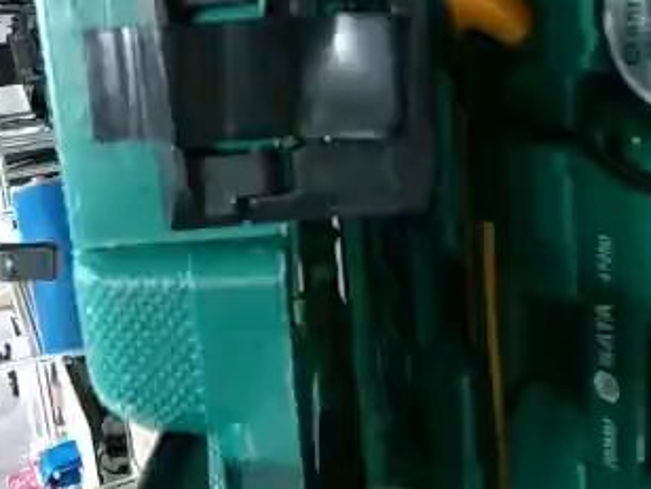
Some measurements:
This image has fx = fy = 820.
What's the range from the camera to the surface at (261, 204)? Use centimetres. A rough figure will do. 12
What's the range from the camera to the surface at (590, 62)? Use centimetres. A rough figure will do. 22
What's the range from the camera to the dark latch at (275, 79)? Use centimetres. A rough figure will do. 11
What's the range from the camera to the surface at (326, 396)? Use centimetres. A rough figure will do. 15
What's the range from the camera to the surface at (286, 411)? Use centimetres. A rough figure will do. 13
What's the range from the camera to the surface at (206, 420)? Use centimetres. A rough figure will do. 14
